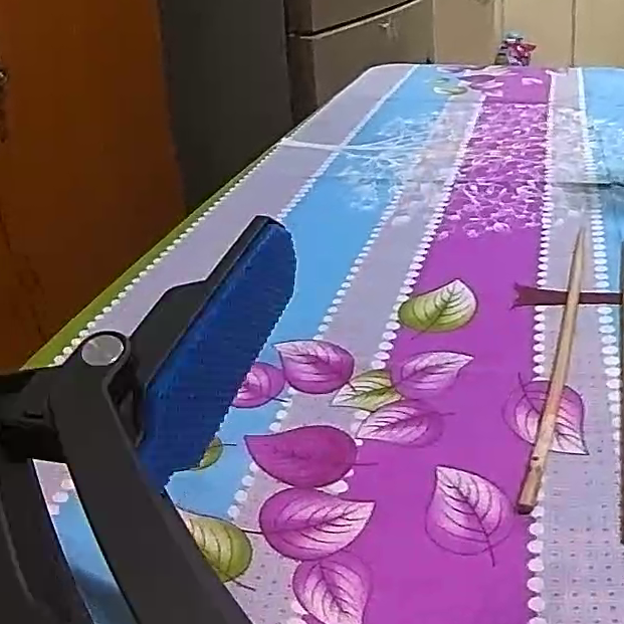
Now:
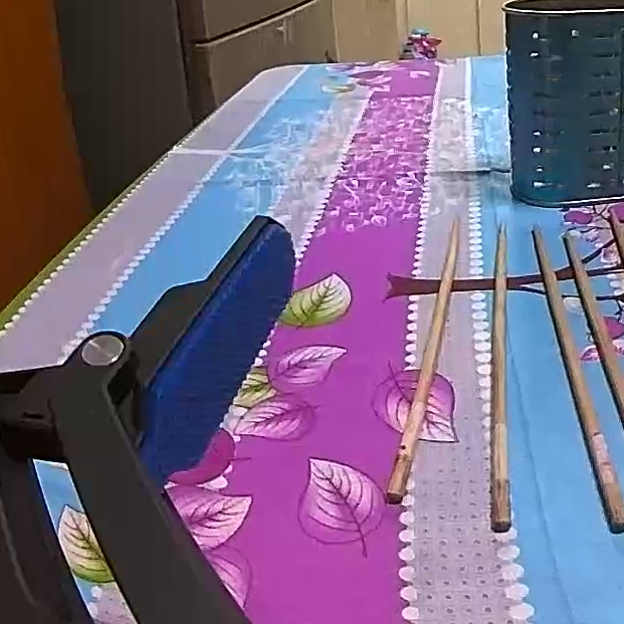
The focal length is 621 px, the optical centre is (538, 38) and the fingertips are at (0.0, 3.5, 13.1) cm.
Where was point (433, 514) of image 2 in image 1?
[564, 526]
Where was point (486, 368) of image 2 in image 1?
[616, 382]
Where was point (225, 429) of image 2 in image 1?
[343, 432]
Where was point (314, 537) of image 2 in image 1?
[441, 545]
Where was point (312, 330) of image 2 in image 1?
[436, 335]
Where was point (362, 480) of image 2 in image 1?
[491, 490]
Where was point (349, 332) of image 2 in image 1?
[475, 339]
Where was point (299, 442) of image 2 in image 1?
[426, 449]
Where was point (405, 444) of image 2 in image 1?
[537, 456]
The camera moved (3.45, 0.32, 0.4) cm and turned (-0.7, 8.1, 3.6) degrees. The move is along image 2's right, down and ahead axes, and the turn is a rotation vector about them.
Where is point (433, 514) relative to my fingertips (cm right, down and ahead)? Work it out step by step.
Same point in image 1: (564, 526)
Lens distortion: too large to triangulate
Estimated depth ≈ 17.9 cm
Right of the camera ≈ -3.9 cm
Down from the camera ≈ 17.8 cm
Offset = (right, down, depth) − fingertips = (-3.9, 17.8, 17.9) − (0.0, 3.5, 13.1) = (-3.9, 14.3, 4.8) cm
Would the fingertips close on that exact spot? no
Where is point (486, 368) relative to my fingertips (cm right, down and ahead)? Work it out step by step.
Same point in image 1: (616, 382)
Lens distortion: too large to triangulate
Estimated depth ≈ 26.7 cm
Right of the camera ≈ -2.5 cm
Down from the camera ≈ 15.8 cm
Offset = (right, down, depth) − fingertips = (-2.5, 15.8, 26.7) − (0.0, 3.5, 13.1) = (-2.5, 12.3, 13.6) cm
Would the fingertips close on that exact spot? no
